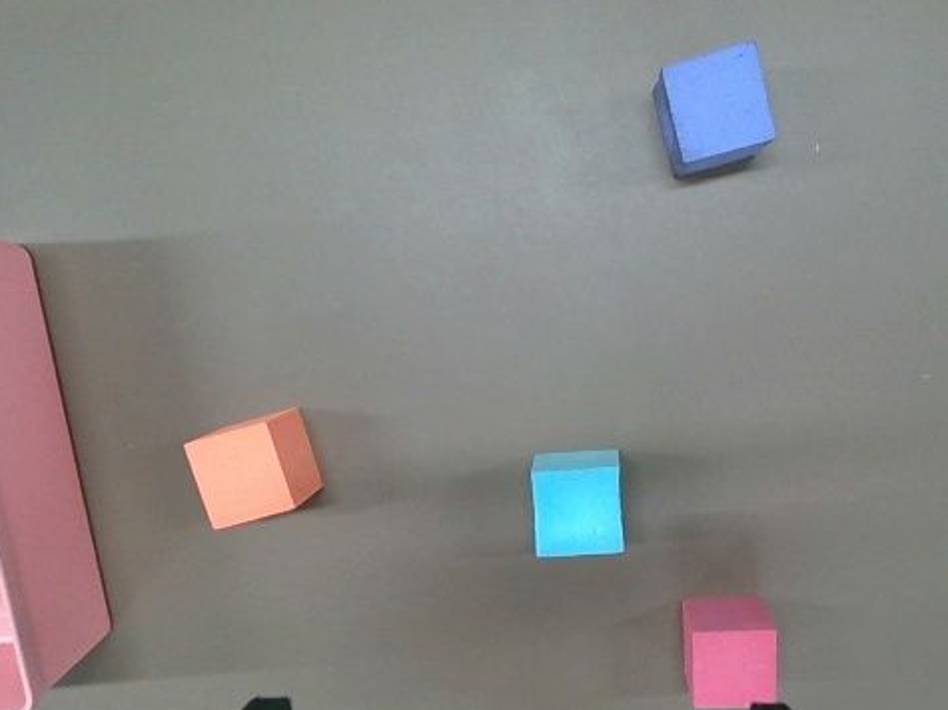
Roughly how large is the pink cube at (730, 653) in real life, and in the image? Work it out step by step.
Physical size ≈ 7.5 cm
Endpoints: (730, 599), (730, 707)
Apparent size = 707 - 599 = 108 px
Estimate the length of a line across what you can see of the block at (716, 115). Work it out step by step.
Physical size ≈ 6.4 cm
Endpoints: (700, 56), (729, 162)
Apparent size = √((729 - 700)² + (162 - 56)²) = 110 px
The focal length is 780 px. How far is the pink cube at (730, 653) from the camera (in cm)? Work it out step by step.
Depth = focal length × physical size / apparent size = 780 × 7.5 / 108 = 54.2 cm
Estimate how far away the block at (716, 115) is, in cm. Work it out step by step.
Depth = focal length × physical size / apparent size = 780 × 6.4 / 110 = 45.4 cm
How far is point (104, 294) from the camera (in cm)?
55.4
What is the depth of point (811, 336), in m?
0.550
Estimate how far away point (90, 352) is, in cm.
56.2
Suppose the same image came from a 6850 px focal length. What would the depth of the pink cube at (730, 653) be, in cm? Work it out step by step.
Depth = focal length × physical size / apparent size = 6850 × 7.5 / 108 = 475.7 cm
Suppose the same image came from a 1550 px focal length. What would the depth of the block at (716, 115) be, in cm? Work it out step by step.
Depth = focal length × physical size / apparent size = 1550 × 6.4 / 110 = 90.2 cm
